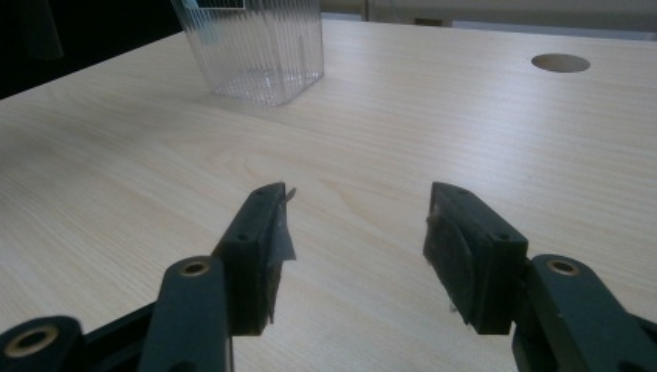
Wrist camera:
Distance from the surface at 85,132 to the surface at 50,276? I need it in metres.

0.180 metres

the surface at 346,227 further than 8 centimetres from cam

Yes

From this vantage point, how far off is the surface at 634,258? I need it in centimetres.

15.8 centimetres

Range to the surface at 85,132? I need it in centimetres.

31.7 centimetres

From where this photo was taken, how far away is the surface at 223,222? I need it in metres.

0.206 metres

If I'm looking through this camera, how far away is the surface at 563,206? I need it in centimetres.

18.6 centimetres

